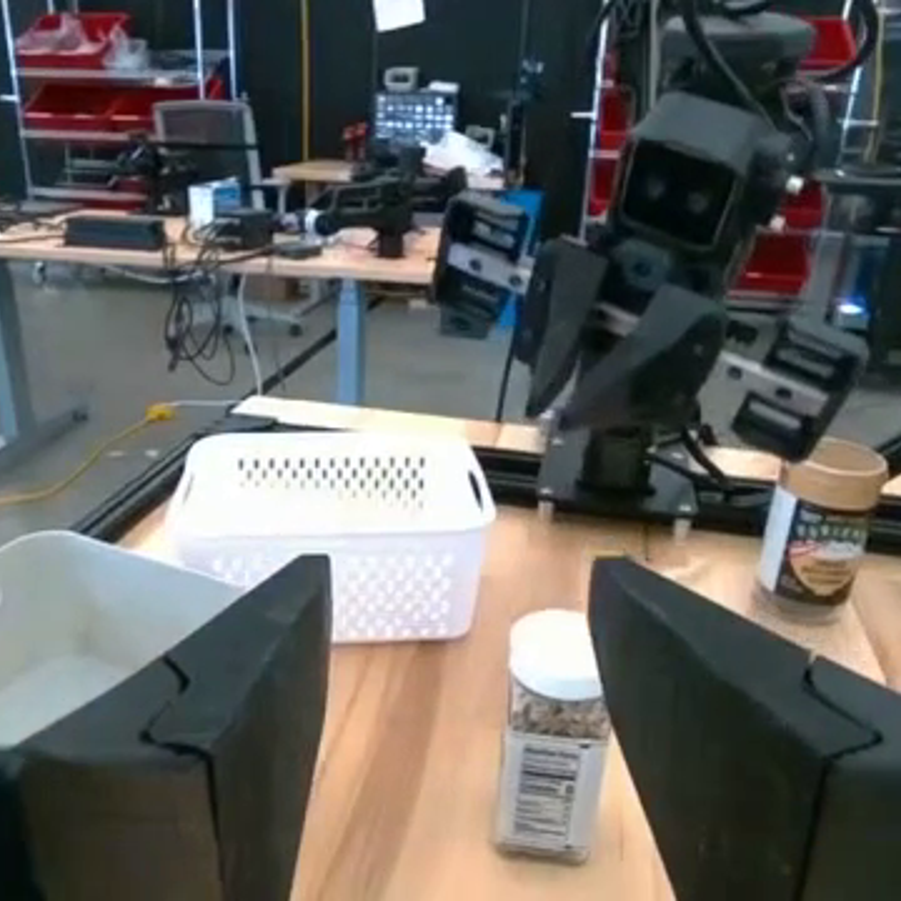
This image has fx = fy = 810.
Along the approach axis only, how far from the fingertips to the white bin near (x=93, y=609)? Reply in plain English.
Answer:
Around 0.314 m forward.
Left or right of the gripper: the white bin near (x=93, y=609)? Reply in plain English.
Answer:
Pretty sure it's left.
wrist cam: the white bin near (x=93, y=609) above or below the jaws' center line, how far
Reply in plain English.
Answer:
About 0.188 m down.
